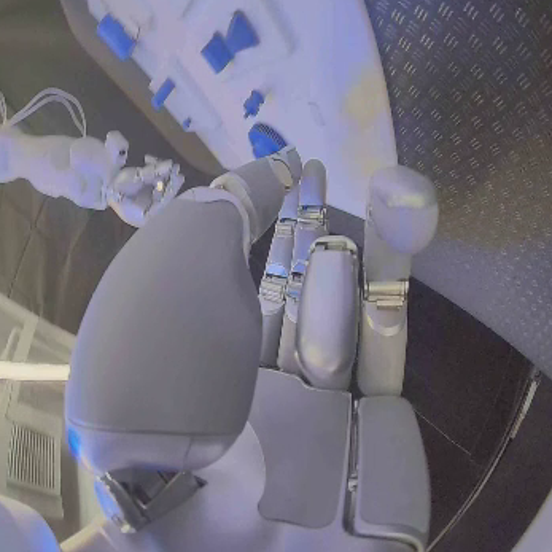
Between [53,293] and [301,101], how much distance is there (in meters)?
1.572

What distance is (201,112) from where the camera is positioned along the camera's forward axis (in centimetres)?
26.3

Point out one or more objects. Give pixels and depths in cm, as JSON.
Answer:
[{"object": "knob", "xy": [271, 140], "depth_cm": 21.0}]

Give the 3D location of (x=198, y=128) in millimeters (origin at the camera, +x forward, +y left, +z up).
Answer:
(328, 135, 212)

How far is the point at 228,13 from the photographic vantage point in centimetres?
10.1

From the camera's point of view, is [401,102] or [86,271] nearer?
[401,102]

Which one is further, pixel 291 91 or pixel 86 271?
pixel 86 271

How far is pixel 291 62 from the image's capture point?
124 mm

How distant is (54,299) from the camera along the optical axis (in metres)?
0.872

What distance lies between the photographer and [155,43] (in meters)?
0.180

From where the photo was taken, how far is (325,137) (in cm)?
17.2

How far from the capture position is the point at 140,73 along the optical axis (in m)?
0.301

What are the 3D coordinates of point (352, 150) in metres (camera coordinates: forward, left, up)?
(0.164, -0.067, 0.082)

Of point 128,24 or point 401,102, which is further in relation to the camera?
point 128,24

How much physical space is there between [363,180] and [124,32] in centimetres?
34.9

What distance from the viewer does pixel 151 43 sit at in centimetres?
18.4

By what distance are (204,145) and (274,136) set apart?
0.293 meters

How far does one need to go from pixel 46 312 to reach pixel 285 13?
1639mm
